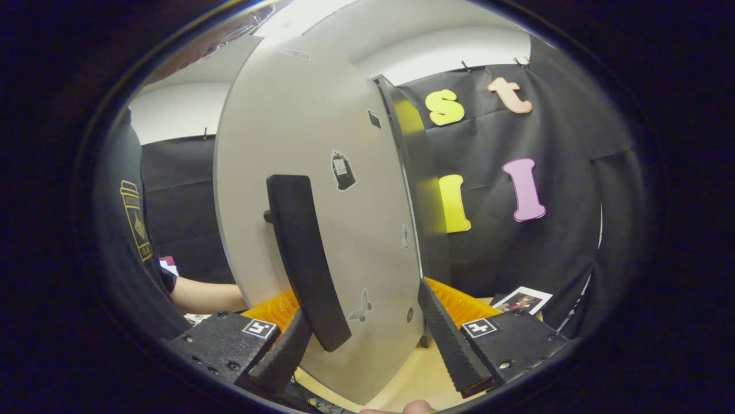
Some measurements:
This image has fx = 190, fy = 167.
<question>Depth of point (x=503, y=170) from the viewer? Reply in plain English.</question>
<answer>Along the camera's viewing axis, point (x=503, y=170) is 66.8 centimeters out.</answer>
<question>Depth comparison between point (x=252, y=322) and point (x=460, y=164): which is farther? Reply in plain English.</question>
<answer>Of point (x=252, y=322) and point (x=460, y=164), the more distant from the viewpoint is point (x=460, y=164).</answer>
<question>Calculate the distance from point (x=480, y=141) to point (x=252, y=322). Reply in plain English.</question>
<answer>The segment joining point (x=480, y=141) and point (x=252, y=322) has a length of 101.5 centimeters.</answer>
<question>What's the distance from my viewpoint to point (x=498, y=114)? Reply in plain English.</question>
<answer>The camera sees point (x=498, y=114) at a depth of 65.2 centimeters.</answer>
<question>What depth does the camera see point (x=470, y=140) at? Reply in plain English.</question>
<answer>Measured from the camera, point (x=470, y=140) is 75.4 centimeters away.</answer>
